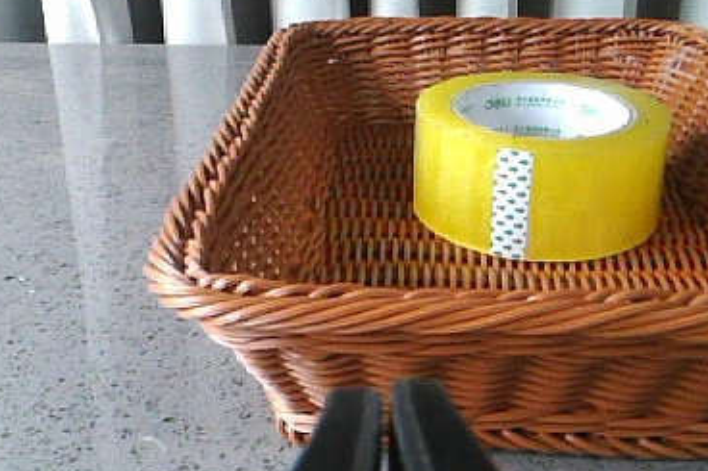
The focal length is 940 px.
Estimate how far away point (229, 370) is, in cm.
34.1
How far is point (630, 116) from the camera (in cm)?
40.9
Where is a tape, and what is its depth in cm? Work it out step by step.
Location: (539, 166)
Endpoints: (414, 161), (662, 171)
Size in the image = √((662 - 414)² + (171 - 161)²) = 248 px
Real size ≈ 10.7 cm
Depth = focal length · real size / size in the image = 940 · 10.7 / 248 = 40.6 cm
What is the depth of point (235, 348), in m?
0.27
